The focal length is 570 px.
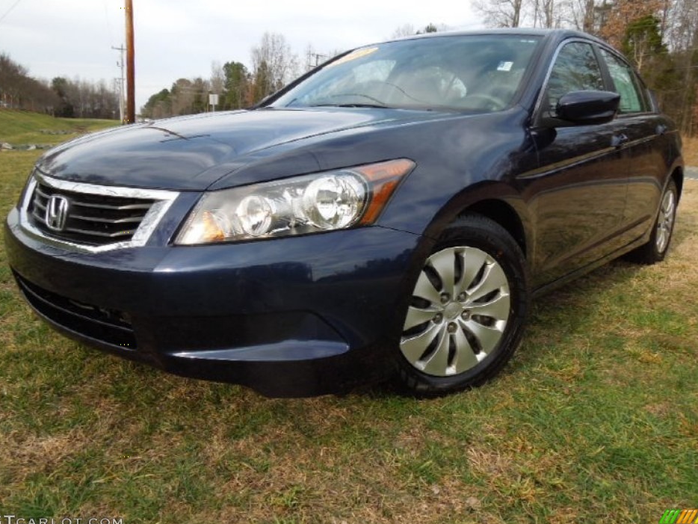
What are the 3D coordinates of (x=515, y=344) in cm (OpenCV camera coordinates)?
(68, 34, 232)

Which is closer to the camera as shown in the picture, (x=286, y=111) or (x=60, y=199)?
(x=60, y=199)

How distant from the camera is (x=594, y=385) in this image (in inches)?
89.7

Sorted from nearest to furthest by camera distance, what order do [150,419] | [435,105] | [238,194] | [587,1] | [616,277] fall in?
1. [238,194]
2. [150,419]
3. [435,105]
4. [616,277]
5. [587,1]

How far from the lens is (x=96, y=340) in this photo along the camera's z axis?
1833 mm

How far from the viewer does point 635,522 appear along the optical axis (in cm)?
154

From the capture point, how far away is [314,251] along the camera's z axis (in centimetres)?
163

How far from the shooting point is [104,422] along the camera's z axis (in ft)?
6.42

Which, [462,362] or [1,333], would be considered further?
[1,333]

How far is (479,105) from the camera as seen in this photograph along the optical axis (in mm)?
2462

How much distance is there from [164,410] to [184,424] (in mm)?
127

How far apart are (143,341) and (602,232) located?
2.42m

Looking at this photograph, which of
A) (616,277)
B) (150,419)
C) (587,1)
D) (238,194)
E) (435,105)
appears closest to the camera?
(238,194)

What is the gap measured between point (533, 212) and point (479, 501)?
123 cm

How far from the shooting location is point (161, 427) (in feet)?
6.35

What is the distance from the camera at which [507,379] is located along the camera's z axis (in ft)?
7.60

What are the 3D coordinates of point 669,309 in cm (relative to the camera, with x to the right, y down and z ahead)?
(183, 27, 323)

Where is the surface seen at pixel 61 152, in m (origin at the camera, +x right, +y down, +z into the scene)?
(-1.14, -0.44, 2.27)

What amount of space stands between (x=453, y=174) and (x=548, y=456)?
971mm

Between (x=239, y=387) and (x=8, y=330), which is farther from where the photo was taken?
(x=8, y=330)

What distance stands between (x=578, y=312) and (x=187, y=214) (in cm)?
233

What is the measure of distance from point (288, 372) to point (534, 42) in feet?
6.88

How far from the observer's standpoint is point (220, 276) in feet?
5.21
